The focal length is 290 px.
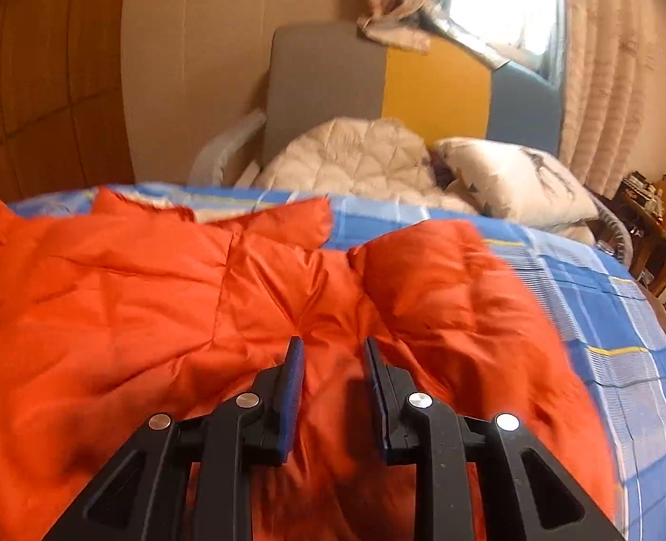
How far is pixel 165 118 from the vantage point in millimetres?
1148

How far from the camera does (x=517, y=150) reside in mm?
653

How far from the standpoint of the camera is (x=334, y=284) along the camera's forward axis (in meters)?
0.162

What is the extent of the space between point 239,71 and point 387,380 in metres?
1.364

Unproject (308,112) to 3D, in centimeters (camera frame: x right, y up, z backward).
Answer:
(-7.8, 50.6, -83.8)

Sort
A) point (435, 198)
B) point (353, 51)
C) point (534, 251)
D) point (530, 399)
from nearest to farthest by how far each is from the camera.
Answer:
point (530, 399), point (534, 251), point (435, 198), point (353, 51)

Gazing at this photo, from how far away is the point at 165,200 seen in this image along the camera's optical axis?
33.9cm

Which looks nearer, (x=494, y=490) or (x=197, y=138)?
(x=494, y=490)

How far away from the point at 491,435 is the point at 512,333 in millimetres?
70

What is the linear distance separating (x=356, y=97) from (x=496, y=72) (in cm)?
53.2

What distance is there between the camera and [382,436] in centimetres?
6.6

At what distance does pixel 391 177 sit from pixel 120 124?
4.733 feet

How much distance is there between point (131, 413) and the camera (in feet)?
0.252

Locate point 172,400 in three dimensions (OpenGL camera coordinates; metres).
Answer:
(-0.060, -0.048, -0.089)

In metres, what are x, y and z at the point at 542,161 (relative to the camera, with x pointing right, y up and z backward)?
(0.622, 0.327, -0.658)

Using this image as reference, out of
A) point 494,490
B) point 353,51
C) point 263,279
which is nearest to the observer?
point 494,490

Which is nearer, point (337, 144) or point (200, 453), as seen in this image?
point (200, 453)

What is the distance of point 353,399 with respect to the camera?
10.9cm

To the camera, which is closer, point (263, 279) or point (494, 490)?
point (494, 490)

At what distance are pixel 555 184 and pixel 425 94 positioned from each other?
49.6 centimetres

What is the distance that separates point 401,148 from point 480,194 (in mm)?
264

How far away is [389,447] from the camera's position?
62 mm

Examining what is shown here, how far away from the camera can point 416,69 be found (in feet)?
2.483
